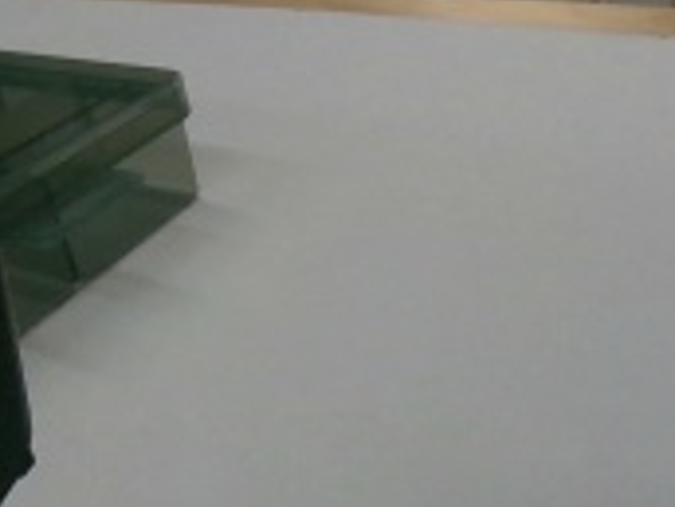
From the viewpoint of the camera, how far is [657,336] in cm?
21.6

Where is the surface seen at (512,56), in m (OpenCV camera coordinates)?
(0.081, -0.090, 0.392)

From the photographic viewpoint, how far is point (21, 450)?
9.0cm

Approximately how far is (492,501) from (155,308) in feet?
0.413

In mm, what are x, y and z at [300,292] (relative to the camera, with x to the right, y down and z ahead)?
(-11, 12, 258)

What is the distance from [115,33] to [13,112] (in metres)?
0.201

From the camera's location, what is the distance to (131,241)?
290 millimetres

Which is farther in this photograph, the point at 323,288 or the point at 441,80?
the point at 441,80

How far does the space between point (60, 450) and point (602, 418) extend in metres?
0.132

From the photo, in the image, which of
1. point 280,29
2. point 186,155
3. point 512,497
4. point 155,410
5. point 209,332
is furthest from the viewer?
point 280,29

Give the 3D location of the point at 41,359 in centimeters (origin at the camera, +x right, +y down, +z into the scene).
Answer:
(-8.4, 3.1, 24.7)

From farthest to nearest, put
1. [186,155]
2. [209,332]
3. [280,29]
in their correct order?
[280,29], [186,155], [209,332]

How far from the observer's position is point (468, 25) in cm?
43.6

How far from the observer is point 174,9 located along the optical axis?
52.1cm

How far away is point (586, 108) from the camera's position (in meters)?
0.337

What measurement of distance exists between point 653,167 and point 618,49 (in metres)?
0.114

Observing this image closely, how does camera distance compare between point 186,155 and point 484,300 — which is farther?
point 186,155

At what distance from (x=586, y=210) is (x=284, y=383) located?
11.7 cm

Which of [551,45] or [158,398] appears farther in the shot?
[551,45]

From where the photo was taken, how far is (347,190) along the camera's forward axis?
30.9 centimetres

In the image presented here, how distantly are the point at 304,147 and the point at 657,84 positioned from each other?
0.483 feet

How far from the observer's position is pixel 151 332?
25.2cm

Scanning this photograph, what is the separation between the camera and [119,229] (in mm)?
284
